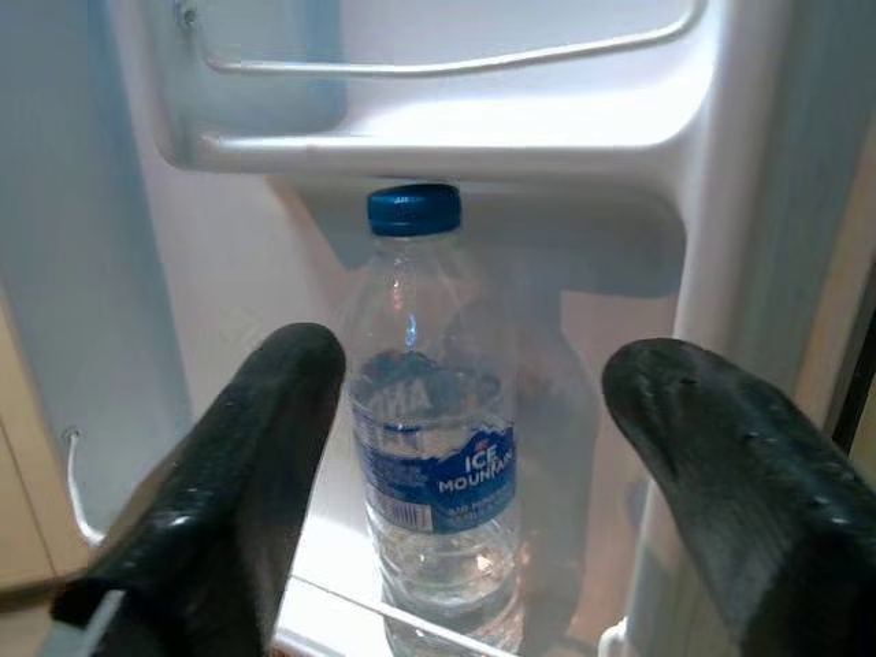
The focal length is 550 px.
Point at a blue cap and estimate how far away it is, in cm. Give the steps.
Location: (408, 211)
Endpoints: (368, 210), (460, 210)
Apparent size = 460 - 368 = 92 px
True size ≈ 2.8 cm
Distance from the camera = focal length × true size / apparent size = 550 × 2.8 / 92 = 16.7 cm
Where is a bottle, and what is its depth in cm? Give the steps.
Location: (430, 341)
Endpoints: (353, 422), (512, 415)
Apparent size = √((512 - 353)² + (422 - 415)²) = 159 px
True size ≈ 5.5 cm
Distance from the camera = focal length × true size / apparent size = 550 × 5.5 / 159 = 19.0 cm
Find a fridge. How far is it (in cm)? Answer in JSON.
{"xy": [652, 158], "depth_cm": 12.3}
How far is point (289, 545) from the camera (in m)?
0.071
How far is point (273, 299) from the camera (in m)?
0.264
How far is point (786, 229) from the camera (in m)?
0.132
